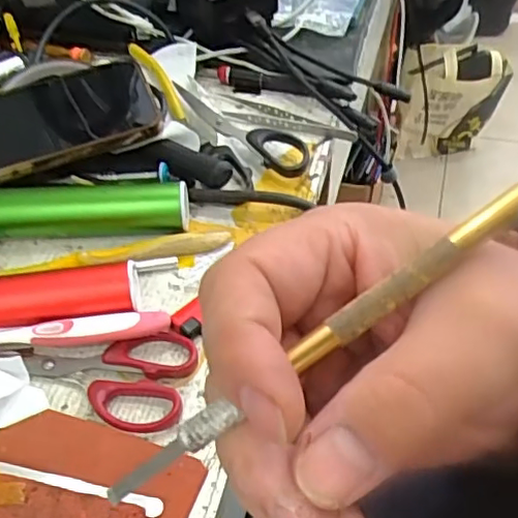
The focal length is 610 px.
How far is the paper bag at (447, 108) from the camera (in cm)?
161.6
